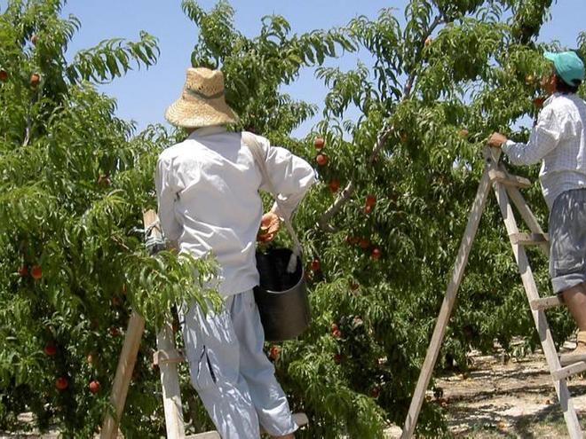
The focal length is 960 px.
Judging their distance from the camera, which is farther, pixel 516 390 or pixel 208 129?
pixel 516 390

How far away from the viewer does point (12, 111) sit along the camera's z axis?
12.0 ft

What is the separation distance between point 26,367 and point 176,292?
3.10 ft

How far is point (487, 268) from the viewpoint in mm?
7541

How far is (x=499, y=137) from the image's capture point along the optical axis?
15.0 feet

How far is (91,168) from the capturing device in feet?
11.9

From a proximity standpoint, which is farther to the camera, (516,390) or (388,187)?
(516,390)

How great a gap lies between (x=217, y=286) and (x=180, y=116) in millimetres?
686

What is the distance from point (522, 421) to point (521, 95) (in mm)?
4391

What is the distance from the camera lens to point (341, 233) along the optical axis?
511 centimetres

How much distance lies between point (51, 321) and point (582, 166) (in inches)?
99.5

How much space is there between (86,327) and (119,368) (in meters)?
0.70

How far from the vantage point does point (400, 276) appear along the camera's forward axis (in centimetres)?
524

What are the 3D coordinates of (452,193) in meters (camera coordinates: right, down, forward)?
(0.88, -0.14, 5.30)

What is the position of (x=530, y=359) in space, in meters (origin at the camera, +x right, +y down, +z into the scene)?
(3.38, 1.99, 13.62)

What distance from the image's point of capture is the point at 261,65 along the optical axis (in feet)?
16.0

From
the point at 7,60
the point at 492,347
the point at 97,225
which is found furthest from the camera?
the point at 492,347

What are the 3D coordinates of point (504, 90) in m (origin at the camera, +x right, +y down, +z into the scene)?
(1.22, -0.74, 5.54)

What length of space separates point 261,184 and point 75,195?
0.71 m

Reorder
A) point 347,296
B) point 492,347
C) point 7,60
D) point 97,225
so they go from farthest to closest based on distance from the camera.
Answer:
point 492,347 > point 347,296 > point 7,60 > point 97,225

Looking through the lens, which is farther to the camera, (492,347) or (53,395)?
(492,347)

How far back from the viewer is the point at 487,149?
475cm

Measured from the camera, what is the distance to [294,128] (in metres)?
5.53
